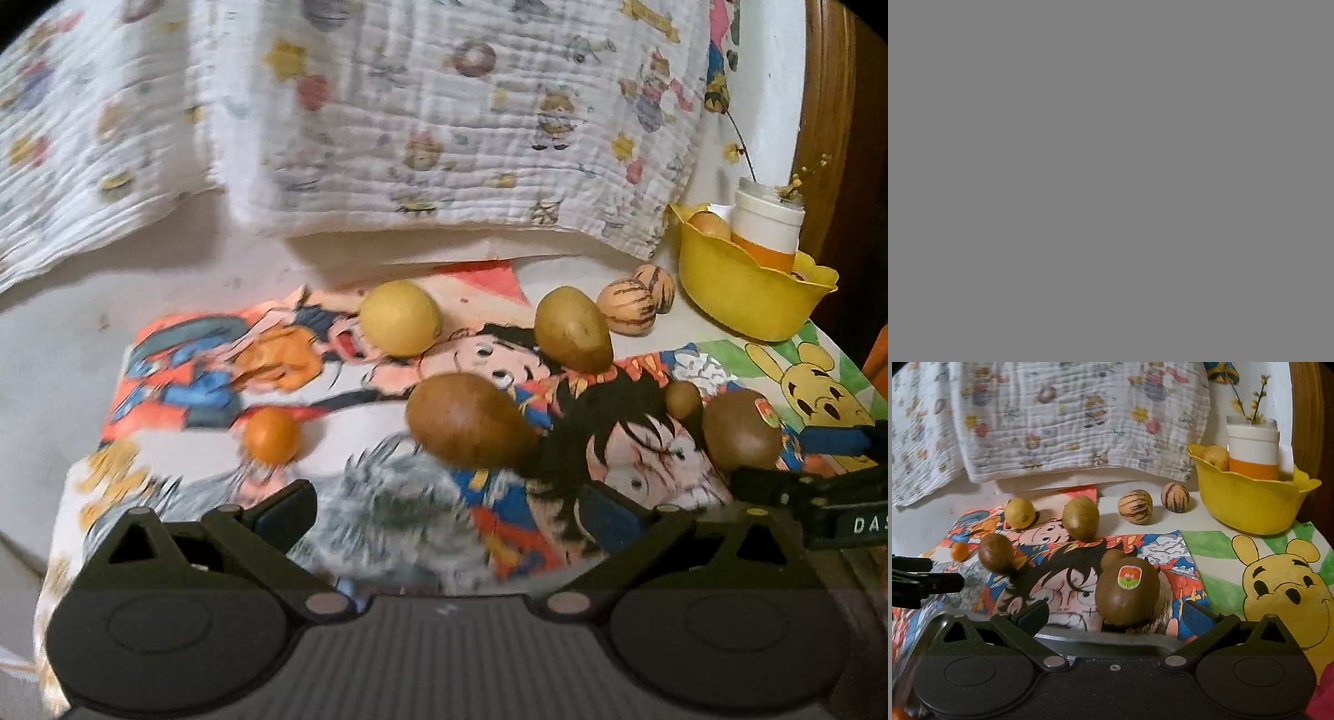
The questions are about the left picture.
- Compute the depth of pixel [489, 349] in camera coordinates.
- Roughly 32.8 cm
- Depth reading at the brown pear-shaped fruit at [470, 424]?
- Roughly 20.7 cm
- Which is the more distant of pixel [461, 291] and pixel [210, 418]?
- Pixel [461, 291]
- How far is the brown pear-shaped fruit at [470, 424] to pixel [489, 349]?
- Roughly 13.1 cm
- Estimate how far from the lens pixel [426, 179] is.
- Roughly 29.9 cm
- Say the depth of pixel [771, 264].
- Roughly 31.3 cm
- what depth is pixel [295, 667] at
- Roughly 4.2 cm
